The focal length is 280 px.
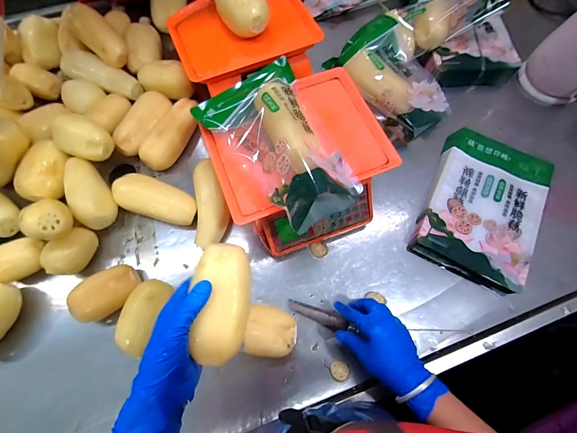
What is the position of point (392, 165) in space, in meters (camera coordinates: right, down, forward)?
(0.176, -0.086, 0.485)

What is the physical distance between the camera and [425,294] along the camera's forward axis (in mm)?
534

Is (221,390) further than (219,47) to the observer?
No

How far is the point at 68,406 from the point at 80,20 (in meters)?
0.745

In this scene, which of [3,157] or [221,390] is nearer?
[221,390]

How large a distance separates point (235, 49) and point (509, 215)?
62.3cm

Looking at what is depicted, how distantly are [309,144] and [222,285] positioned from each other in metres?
0.232

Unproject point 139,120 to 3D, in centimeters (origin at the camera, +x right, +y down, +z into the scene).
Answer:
(-31.0, -19.9, 58.5)

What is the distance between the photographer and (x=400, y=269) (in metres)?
0.549

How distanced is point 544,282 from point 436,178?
25.9cm

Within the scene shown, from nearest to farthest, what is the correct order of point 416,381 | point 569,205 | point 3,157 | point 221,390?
1. point 416,381
2. point 221,390
3. point 3,157
4. point 569,205

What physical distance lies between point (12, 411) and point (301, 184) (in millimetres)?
603

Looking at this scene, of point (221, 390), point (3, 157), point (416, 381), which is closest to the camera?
point (416, 381)

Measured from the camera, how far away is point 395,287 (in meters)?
0.540

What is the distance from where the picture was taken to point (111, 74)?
2.028 ft

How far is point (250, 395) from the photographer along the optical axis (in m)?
0.473

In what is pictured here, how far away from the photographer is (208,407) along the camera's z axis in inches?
18.30

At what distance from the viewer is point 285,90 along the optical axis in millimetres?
449

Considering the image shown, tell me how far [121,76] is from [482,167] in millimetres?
791

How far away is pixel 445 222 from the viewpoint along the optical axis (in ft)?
1.815

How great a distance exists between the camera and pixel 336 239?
567 mm

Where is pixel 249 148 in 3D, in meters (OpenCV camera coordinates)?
(-0.065, -0.113, 0.473)

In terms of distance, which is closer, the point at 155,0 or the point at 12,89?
the point at 12,89
